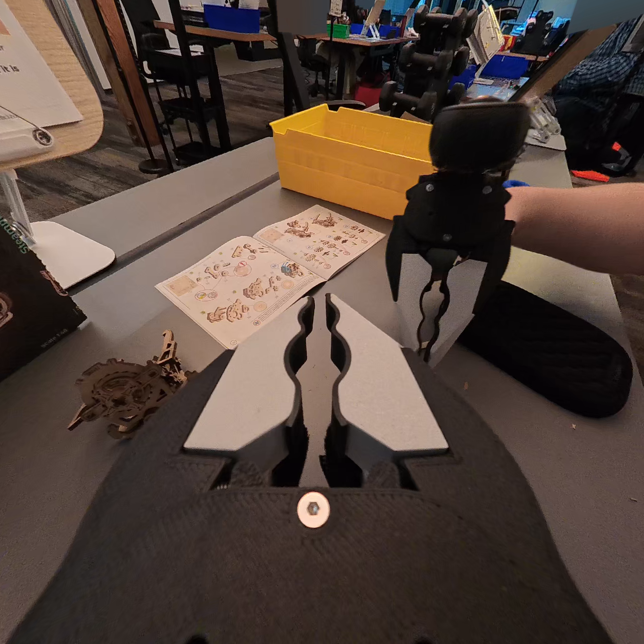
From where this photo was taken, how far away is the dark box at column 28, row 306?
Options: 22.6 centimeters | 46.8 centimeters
22.6 centimeters
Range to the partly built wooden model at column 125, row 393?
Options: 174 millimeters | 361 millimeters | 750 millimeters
174 millimeters
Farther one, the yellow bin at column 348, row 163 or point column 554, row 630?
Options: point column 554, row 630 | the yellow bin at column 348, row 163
the yellow bin at column 348, row 163
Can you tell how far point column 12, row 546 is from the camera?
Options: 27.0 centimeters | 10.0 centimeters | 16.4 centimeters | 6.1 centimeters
16.4 centimeters
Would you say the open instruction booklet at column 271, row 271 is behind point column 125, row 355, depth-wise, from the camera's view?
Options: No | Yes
Yes
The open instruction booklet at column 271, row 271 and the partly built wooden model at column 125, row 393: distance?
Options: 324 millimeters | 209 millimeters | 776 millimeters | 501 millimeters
209 millimeters
